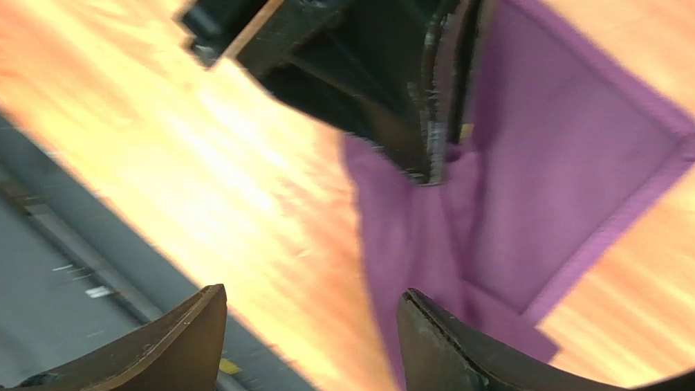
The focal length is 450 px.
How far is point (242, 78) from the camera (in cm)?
21.1
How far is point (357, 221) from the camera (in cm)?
20.5
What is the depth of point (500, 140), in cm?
19.1
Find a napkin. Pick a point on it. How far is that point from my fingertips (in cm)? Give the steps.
Where the fingertips would meet: at (308, 299), depth ≈ 14.9 cm
Napkin: at (569, 156), depth ≈ 18.6 cm
Ahead = object depth - fingertip depth = 18.6 - 14.9 = 3.7 cm
Right of the fingertips ≈ 11.0 cm
Down from the fingertips ≈ -5.5 cm
Total distance = √(ahead² + right² + down²) = √(3.7² + 11.0² + (-5.5)²) = 12.8 cm
